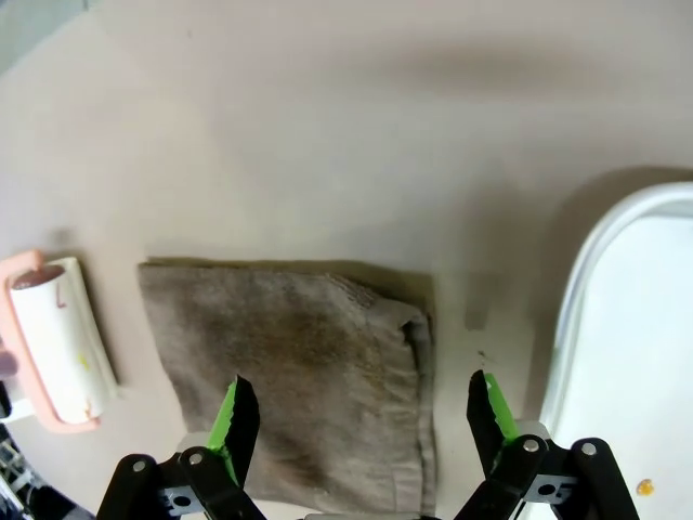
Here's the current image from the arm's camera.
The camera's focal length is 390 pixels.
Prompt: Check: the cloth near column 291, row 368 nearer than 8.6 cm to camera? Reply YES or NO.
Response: NO

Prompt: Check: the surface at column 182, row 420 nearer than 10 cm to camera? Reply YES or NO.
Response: NO

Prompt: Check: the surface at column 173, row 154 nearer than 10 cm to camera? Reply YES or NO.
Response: NO

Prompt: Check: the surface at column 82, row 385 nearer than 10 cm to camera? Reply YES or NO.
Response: NO

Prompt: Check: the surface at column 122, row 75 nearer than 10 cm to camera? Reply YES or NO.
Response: NO

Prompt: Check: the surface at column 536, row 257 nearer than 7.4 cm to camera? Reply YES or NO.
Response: NO

